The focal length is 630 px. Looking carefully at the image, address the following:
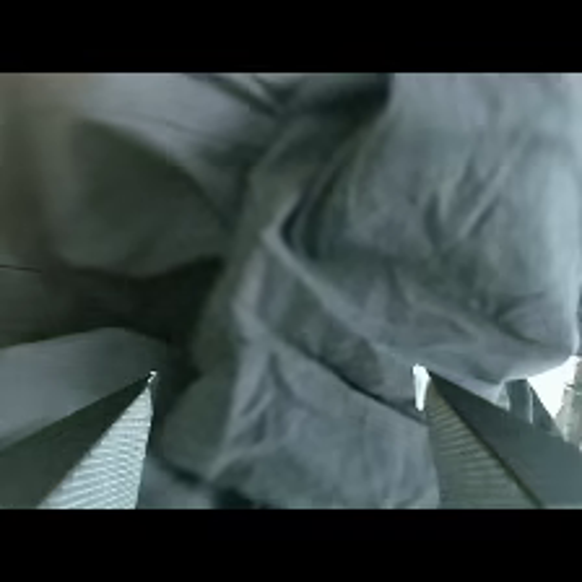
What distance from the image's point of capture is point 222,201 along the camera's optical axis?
22.7cm

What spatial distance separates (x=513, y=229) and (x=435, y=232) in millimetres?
24

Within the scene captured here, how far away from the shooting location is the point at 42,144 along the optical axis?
0.221 meters

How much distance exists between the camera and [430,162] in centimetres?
19.2

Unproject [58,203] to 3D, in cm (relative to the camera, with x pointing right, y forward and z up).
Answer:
(-7.9, 23.1, 3.6)

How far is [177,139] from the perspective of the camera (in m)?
0.221

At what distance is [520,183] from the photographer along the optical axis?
0.194m

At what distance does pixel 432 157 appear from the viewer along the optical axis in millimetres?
192

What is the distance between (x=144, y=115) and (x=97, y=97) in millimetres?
17

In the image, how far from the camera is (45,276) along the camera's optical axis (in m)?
0.242

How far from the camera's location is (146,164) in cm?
22.3

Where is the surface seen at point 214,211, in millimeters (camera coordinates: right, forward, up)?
(-21, 229, 33)

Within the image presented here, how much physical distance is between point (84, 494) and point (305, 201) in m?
0.121

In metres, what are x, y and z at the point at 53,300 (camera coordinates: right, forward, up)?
(-0.085, 0.245, 0.000)

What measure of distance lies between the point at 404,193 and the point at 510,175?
34 mm

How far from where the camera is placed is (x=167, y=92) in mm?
221
